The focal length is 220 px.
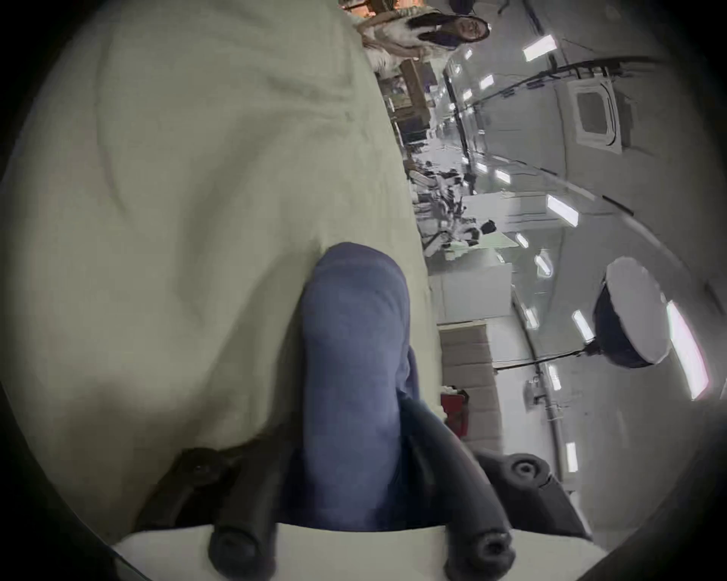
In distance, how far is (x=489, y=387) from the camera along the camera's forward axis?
3.331 ft

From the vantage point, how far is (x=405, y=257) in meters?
0.484

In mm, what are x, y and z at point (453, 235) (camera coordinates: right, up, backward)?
(1267, 801, -2847)

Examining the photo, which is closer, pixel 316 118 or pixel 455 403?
pixel 316 118

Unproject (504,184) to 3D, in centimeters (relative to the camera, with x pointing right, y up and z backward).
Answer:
(476.5, 363.4, -571.3)

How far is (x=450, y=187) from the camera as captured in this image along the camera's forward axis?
3.202 meters

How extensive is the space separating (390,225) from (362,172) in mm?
142

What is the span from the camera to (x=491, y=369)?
3.614ft

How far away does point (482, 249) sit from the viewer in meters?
3.631

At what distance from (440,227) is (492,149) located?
17.775 feet

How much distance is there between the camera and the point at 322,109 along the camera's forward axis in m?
0.156

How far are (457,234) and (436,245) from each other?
0.384 meters

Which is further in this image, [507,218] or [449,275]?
[507,218]

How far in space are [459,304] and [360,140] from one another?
365.8 centimetres

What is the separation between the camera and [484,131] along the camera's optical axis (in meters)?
5.234

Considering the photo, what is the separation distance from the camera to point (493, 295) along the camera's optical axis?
3237mm

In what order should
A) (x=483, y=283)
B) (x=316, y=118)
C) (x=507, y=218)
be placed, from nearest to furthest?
(x=316, y=118), (x=483, y=283), (x=507, y=218)

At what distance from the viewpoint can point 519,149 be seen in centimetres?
492.5

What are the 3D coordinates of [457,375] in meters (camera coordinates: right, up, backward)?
(0.563, -0.509, -1.154)

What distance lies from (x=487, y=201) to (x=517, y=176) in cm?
206.0

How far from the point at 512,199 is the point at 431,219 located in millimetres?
3385

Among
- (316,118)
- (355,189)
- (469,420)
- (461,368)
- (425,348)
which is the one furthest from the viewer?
(461,368)

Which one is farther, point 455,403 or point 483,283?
point 483,283
